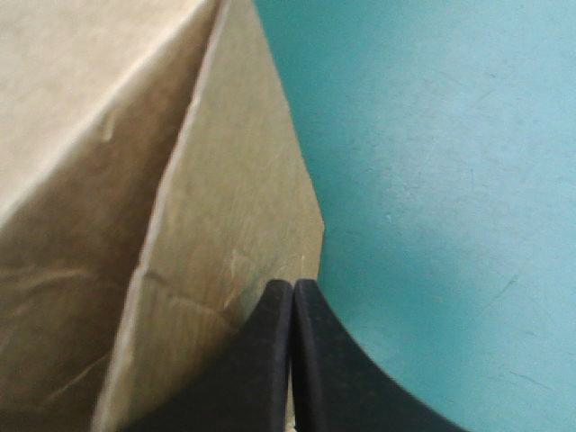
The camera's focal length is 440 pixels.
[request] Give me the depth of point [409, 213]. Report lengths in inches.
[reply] It's roughly 9.6in from the lens.
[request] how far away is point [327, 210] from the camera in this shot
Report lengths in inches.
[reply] It's roughly 10.1in from the lens.
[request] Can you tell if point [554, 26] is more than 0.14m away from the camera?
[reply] yep
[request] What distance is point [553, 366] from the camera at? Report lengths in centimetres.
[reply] Looks like 22.0cm.
